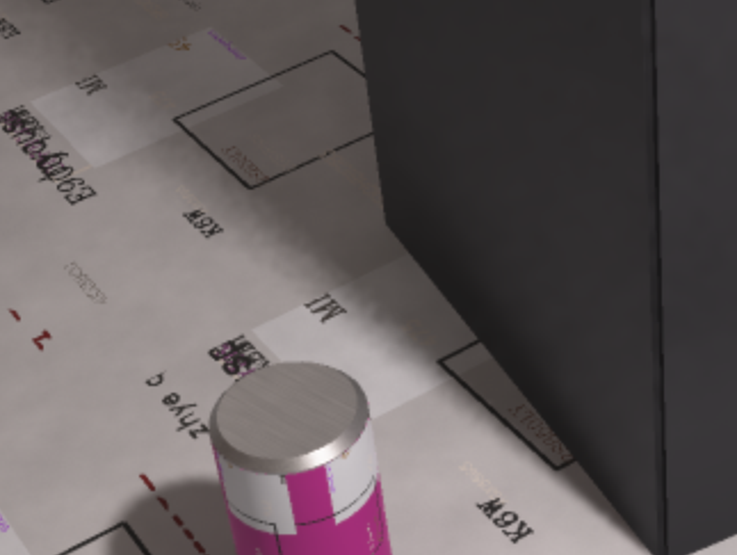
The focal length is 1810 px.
Operator: I want to know how far the can at pixel (306, 510) is from point (621, 389). (in millimeters) Reply in plain English.
Robot: The direct distance between the can at pixel (306, 510) and point (621, 389) works out to 151 mm.
Operator: Looking at this photo, would you say point (281, 309) is nearer to the camera than point (665, 330)? Reply YES or NO.
Robot: NO
Operator: How far from the camera would you say the can at pixel (306, 510) is (millimeters)? Reply in plain English.
Robot: The distance from the camera to the can at pixel (306, 510) is 727 mm.
Operator: What margin of depth does point (411, 252) have over point (621, 389) (millimeters)? Reply in plain English.
Robot: Along the optical axis, point (411, 252) is offset behind point (621, 389) by 223 mm.
Operator: Figure out the depth difference between point (548, 403) and the closer point (724, 298)
(in millimeters) Reply in plain English.
Robot: The extra depth of point (548, 403) over point (724, 298) is 144 mm.
Operator: From the camera's point of view, is point (373, 540) more than 1700 mm away? Reply YES or NO.
Robot: NO
Operator: Point (548, 403) and point (281, 309): distance (millimeters)? Reply in plain English.
Robot: Point (548, 403) and point (281, 309) sit about 177 mm from each other.
Operator: how far away is point (373, 540) from point (665, 330)
(in millimeters) Reply in plain English.
Robot: The distance of point (665, 330) from point (373, 540) is about 150 mm.
